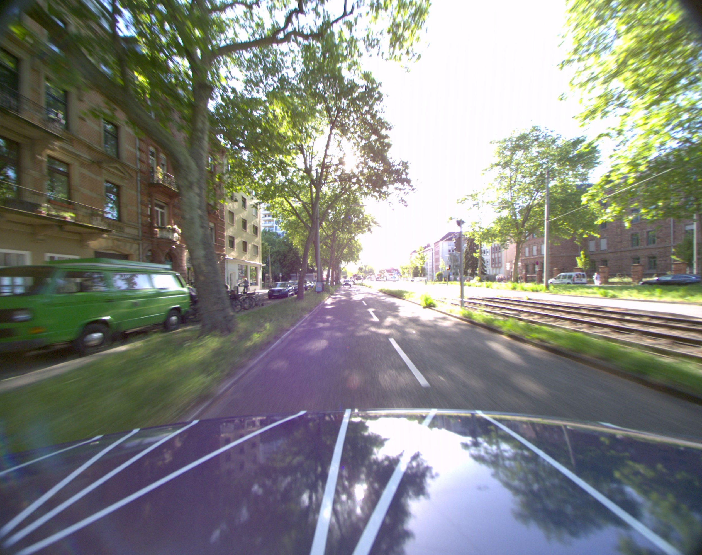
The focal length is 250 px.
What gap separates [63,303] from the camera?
15.3 ft

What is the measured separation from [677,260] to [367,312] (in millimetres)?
41567

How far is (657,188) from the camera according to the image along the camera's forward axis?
55.3 feet

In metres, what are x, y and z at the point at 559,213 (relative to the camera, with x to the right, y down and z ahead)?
(24.49, -7.44, 30.23)

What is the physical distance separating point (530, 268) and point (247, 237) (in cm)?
5795

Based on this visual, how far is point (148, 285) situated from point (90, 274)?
1.48m

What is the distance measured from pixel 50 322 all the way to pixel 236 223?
28.6m

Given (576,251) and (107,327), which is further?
(576,251)

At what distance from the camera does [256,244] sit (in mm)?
37031

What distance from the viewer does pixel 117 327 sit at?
224 inches

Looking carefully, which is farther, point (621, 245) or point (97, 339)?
point (621, 245)

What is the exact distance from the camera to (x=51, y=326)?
14.5 feet

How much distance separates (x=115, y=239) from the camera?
1435cm

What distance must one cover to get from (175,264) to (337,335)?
17973 millimetres

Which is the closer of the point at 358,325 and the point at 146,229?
the point at 358,325

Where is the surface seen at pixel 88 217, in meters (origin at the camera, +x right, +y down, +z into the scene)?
(-13.45, -3.08, 12.93)

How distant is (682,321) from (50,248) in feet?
82.3

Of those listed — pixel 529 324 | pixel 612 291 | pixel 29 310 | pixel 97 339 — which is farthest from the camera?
pixel 612 291

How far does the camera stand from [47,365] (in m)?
5.02

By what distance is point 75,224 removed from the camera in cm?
1235

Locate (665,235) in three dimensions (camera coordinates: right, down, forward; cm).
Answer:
(4462, -597, 3651)

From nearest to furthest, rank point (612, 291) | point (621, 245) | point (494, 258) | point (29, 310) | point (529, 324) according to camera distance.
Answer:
point (29, 310), point (529, 324), point (612, 291), point (621, 245), point (494, 258)

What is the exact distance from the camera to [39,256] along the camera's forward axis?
10837 millimetres
